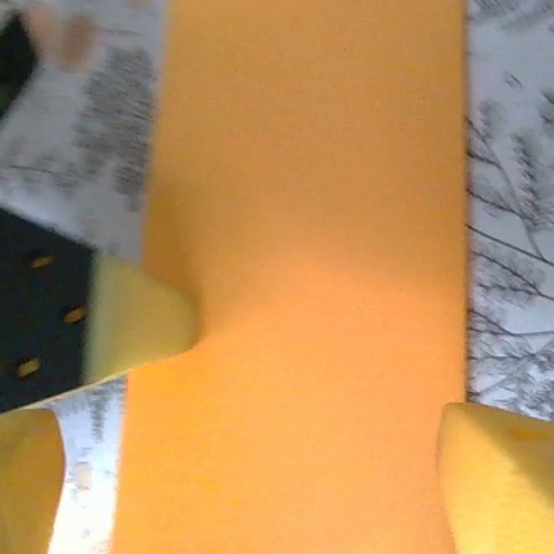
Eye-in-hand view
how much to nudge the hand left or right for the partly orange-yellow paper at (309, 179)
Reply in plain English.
From here, 0.8 inches to the right.

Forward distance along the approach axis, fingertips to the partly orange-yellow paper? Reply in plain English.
Approximately 4.0 inches.

